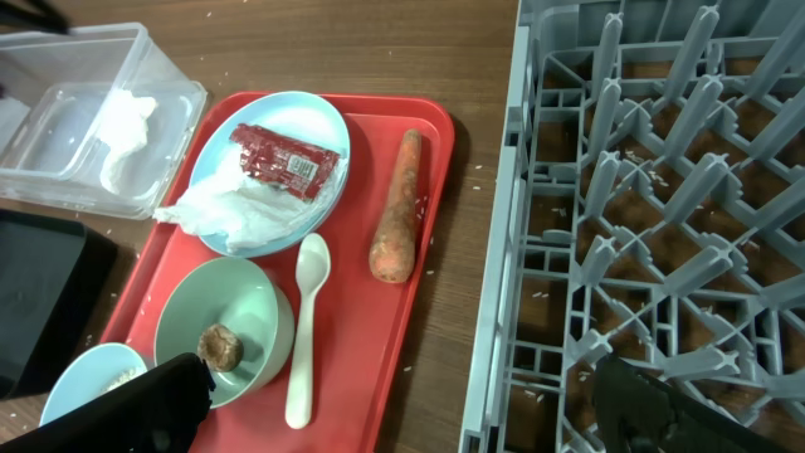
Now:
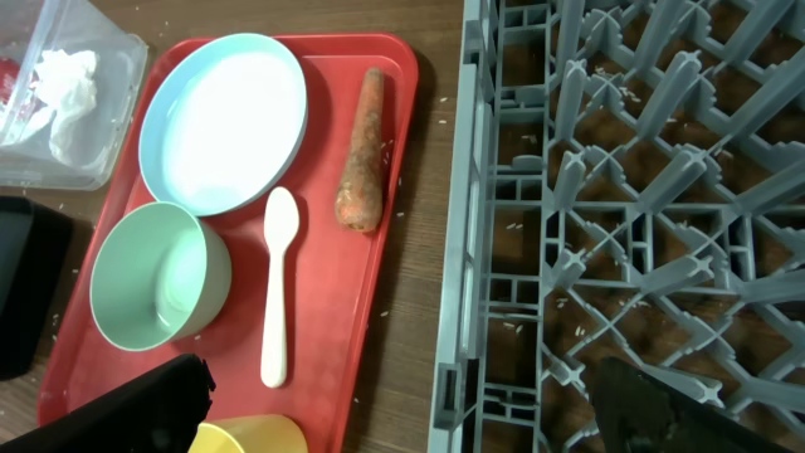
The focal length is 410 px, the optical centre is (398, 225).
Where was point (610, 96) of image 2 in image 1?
[640, 181]
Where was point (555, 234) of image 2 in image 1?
[580, 308]
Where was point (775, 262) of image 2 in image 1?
[802, 358]
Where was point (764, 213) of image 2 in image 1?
[790, 308]
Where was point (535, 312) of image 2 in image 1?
[557, 384]
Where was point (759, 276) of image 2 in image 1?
[786, 371]
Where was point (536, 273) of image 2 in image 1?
[560, 345]
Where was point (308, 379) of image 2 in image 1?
[331, 426]
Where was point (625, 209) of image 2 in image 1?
[651, 290]
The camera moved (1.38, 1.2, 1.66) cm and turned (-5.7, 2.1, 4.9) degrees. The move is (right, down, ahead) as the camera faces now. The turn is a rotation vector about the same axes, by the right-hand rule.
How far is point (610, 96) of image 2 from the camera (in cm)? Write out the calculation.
Match in image 1: (640, 181)
Lens distortion: small
With the camera's turn undone = (640, 181) rotated by (5.7, -2.1, -4.9) degrees = (618, 121)
Disparity in y = 121 - 96 = 25 px
Pixels from centre = 121 - 225 = -104 px
Depth = (focal length * move down - pixels from centre * move ahead) / disparity = (410 * 1.2 - (-104) * 1.66) / 25 = (492 - (-172.64)) / 25 = 664.64 / 25 = 26.6 cm
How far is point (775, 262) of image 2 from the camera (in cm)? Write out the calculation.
Match in image 1: (802, 358)
Lens distortion: small
With the camera's turn undone = (802, 358) rotated by (5.7, -2.1, -4.9) degrees = (773, 279)
Disparity in y = 279 - 262 = 17 px
Pixels from centre = 279 - 225 = 54 px
Depth = (focal length * move down - pixels from centre * move ahead) / disparity = (410 * 1.2 - 54 * 1.66) / 17 = (492 - 89.64) / 17 = 402.36 / 17 = 23.7 cm
